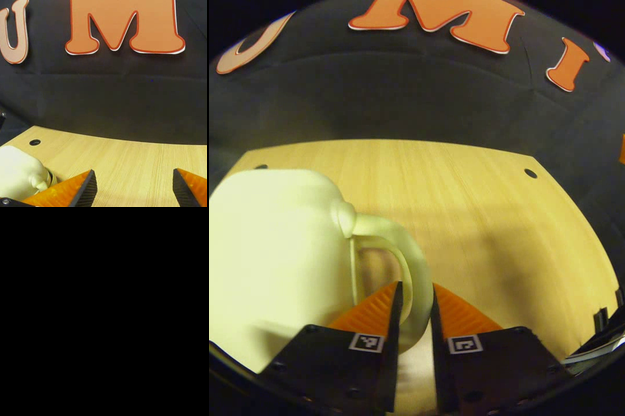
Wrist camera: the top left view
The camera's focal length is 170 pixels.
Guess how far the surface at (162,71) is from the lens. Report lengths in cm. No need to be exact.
43 centimeters from the camera.
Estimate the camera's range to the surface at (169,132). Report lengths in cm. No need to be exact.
54 centimeters, roughly.
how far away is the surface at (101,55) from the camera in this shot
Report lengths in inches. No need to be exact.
Approximately 19 inches.
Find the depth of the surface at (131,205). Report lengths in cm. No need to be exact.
Around 35 centimeters.
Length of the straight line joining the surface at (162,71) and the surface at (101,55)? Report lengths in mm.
Roughly 183 millimeters in a straight line.
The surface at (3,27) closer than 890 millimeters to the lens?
Yes.
